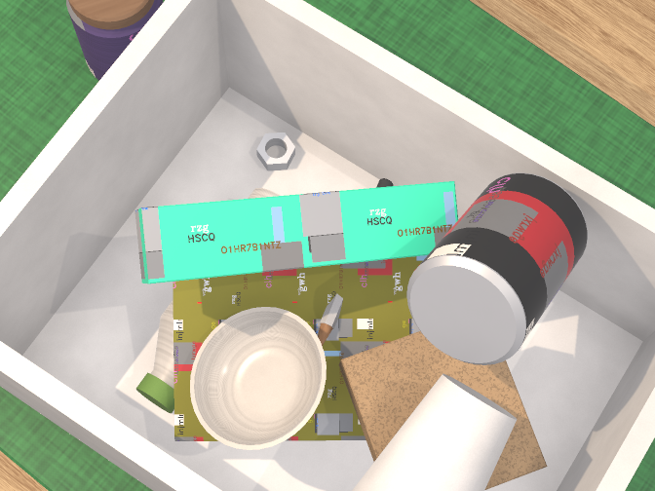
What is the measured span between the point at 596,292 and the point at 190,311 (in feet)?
0.952

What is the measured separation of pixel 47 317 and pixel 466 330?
335 mm

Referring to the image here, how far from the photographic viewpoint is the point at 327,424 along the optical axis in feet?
2.577

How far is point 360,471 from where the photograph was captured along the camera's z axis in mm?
827

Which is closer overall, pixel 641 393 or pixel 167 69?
pixel 641 393

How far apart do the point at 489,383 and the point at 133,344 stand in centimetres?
26.7

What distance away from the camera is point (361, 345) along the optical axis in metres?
0.783

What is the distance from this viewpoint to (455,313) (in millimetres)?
665

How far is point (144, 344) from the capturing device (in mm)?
854

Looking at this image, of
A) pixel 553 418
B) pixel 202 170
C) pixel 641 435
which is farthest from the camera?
pixel 202 170

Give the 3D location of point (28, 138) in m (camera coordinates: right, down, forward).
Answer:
(-0.230, -0.082, 0.908)

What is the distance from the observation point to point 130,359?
85.0 centimetres

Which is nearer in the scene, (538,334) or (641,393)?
(641,393)

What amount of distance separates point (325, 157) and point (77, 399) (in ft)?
1.035

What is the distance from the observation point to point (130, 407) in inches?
33.00

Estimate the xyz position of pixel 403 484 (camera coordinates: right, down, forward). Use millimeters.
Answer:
(43, 136, 666)

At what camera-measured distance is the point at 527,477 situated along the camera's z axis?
0.829m
